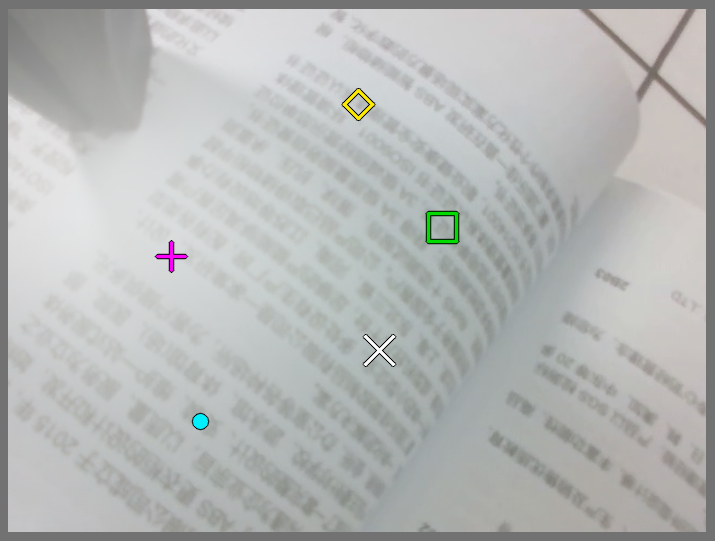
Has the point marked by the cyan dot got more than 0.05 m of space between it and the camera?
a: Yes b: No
a
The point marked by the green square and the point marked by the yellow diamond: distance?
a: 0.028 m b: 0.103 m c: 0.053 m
a
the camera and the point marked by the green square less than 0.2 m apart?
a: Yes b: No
a
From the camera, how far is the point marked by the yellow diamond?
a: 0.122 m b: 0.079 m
a
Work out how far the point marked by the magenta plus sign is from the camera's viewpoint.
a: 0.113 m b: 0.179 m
a
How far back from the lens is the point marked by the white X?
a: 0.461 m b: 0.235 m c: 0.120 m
c
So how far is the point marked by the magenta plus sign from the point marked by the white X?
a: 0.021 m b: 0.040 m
b
